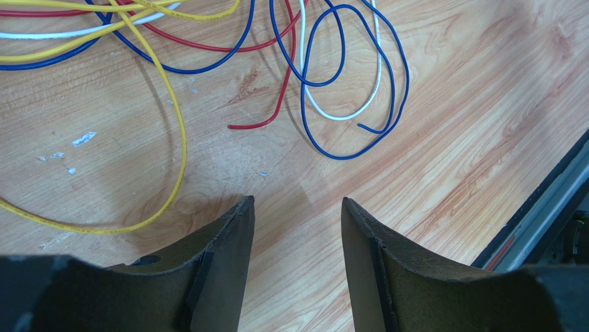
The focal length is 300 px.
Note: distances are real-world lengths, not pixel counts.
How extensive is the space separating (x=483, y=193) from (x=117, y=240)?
269 mm

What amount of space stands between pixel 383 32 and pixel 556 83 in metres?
0.247

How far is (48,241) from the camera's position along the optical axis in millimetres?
115

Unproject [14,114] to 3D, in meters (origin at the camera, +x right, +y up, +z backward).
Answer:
(-0.105, 0.020, -0.110)

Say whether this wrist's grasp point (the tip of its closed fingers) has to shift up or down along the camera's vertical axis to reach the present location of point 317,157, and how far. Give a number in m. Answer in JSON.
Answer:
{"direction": "up", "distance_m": 0.026}

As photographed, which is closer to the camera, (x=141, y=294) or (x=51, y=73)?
(x=141, y=294)

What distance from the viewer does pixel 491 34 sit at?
25.3 cm

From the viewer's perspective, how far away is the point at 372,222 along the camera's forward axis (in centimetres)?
10.8

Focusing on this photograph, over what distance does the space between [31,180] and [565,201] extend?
45.0cm

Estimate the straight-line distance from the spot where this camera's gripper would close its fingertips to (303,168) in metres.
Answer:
0.027

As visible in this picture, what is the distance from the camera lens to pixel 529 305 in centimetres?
3.3

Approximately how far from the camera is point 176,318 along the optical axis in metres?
0.058

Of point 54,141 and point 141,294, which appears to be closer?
point 141,294

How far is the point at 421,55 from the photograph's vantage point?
21.3 cm

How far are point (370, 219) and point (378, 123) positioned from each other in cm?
9.8

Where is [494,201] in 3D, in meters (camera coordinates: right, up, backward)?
(0.174, -0.029, -0.263)

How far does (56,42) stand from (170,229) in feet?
0.286

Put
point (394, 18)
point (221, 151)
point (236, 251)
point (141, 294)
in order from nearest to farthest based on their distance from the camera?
point (141, 294)
point (236, 251)
point (221, 151)
point (394, 18)

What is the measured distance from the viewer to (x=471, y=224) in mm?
248

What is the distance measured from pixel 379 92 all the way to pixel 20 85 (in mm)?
179

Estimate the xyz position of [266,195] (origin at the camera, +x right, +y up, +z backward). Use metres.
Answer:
(-0.017, -0.014, -0.159)

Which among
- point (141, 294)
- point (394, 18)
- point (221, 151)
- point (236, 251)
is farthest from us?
point (394, 18)

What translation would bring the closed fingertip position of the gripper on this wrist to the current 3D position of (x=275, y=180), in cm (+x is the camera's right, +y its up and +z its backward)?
(-1.2, 1.3, -1.2)

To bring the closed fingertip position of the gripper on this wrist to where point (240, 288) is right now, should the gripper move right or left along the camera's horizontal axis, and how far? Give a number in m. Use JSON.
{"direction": "left", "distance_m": 0.022}

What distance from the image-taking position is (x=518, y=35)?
274 mm

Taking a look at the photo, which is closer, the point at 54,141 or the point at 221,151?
the point at 54,141

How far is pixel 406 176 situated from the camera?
0.684ft
